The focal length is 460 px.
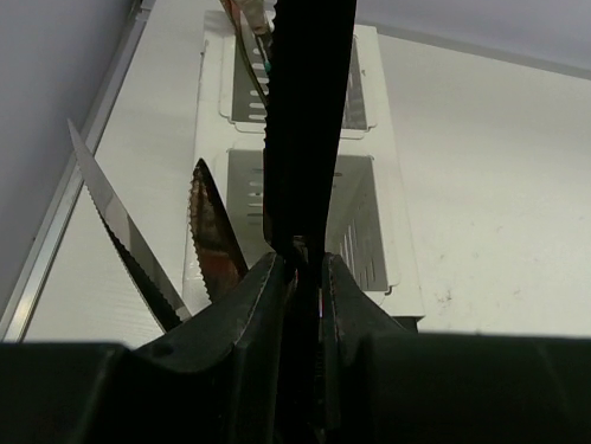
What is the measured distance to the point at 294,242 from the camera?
0.406 ft

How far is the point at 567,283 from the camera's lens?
0.374 meters

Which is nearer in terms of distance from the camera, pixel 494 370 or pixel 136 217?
pixel 494 370

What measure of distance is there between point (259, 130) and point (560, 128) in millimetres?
364

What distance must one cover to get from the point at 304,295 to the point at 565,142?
0.427 meters

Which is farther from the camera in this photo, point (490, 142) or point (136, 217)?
point (490, 142)

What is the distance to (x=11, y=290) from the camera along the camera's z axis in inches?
13.10

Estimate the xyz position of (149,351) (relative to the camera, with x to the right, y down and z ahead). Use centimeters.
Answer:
(-2.3, 2.1, 7.6)

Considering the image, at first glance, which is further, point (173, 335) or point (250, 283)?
point (250, 283)

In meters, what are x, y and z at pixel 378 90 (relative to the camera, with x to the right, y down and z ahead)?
(0.048, -0.075, 0.262)

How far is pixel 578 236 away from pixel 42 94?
452 mm

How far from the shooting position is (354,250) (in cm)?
26.2

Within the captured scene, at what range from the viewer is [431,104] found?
1.457 feet

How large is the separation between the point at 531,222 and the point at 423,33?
0.240 m

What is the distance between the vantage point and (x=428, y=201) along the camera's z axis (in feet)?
1.285

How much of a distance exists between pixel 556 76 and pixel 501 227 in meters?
0.223

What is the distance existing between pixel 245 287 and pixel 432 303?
269 mm

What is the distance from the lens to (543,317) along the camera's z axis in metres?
0.356

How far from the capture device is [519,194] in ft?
1.341

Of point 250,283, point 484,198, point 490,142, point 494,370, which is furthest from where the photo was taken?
point 490,142

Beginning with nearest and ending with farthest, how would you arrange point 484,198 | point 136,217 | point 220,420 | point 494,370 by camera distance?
point 494,370
point 220,420
point 136,217
point 484,198

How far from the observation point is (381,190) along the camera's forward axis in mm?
231

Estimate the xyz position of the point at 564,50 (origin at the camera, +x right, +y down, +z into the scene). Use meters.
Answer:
(0.306, -0.195, 0.504)
